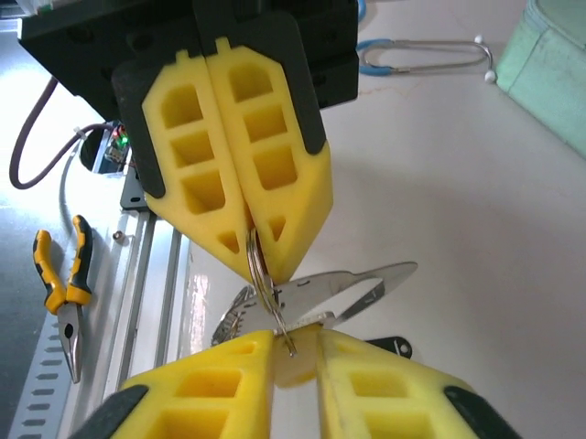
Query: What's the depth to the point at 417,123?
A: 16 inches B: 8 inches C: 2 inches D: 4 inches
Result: A
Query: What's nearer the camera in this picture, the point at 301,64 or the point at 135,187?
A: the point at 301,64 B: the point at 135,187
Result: A
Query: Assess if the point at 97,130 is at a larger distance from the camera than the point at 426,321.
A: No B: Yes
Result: B
